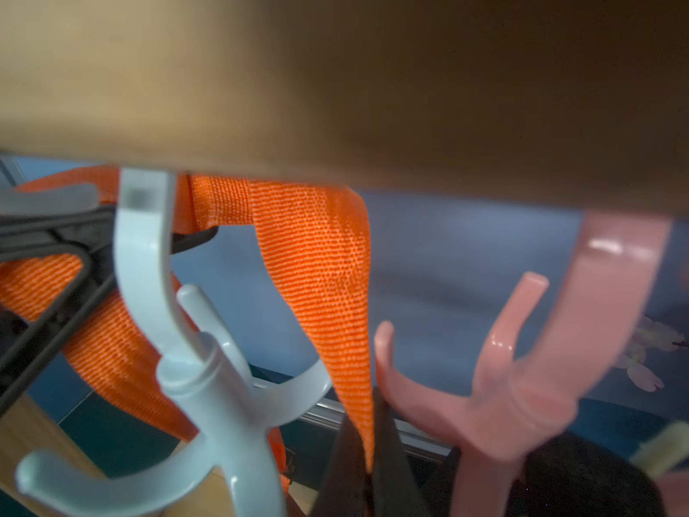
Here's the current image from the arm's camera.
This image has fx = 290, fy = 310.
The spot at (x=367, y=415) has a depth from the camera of 78 millimeters.
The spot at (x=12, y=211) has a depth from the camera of 79 millimeters.
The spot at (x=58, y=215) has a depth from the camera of 85 millimeters.
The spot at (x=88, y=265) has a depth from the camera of 89 millimeters.
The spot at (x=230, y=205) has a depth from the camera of 110 millimeters.
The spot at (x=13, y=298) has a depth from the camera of 87 millimeters.
